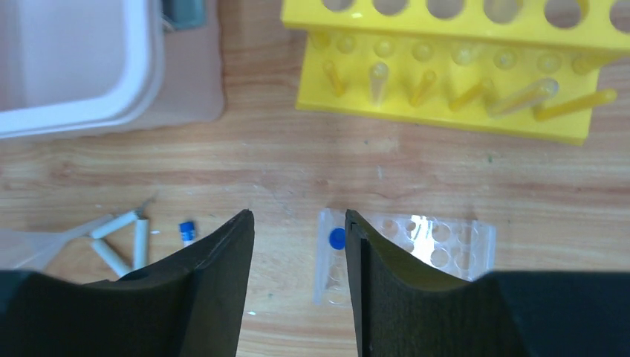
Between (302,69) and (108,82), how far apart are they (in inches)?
7.91

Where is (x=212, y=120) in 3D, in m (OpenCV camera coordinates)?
(-0.095, -0.053, 0.306)

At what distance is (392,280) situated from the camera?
71 millimetres

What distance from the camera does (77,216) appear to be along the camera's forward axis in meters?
0.333

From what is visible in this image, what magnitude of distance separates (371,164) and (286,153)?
0.256ft

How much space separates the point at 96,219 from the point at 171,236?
0.086 m

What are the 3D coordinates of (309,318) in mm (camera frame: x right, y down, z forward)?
(-2, 130, 291)

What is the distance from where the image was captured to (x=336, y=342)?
0.287m

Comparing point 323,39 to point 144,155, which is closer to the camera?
point 323,39

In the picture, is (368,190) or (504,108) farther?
(368,190)

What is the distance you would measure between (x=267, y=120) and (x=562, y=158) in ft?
0.821

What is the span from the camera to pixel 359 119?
284 mm

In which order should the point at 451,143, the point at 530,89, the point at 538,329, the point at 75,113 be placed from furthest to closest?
the point at 451,143, the point at 530,89, the point at 75,113, the point at 538,329

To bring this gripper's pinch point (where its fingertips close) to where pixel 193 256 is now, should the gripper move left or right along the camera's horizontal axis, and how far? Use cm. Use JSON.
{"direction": "left", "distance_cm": 2.8}

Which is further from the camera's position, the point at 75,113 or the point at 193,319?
the point at 75,113

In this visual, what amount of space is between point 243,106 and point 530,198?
262 millimetres

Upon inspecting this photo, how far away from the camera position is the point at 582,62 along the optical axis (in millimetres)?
232

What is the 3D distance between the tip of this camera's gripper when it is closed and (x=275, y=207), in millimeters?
150

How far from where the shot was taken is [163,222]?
31.6cm

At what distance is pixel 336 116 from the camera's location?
0.942 feet

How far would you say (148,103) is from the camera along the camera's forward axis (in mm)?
168

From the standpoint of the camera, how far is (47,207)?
33.9cm

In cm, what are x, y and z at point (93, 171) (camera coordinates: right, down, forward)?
(-22.7, -0.5, 33.0)

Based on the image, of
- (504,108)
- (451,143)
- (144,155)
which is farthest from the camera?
(144,155)

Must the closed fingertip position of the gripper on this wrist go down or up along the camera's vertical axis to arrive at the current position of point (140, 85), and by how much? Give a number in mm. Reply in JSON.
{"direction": "up", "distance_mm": 65}

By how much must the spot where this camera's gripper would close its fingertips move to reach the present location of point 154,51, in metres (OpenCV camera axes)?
(-0.074, -0.083, 0.011)
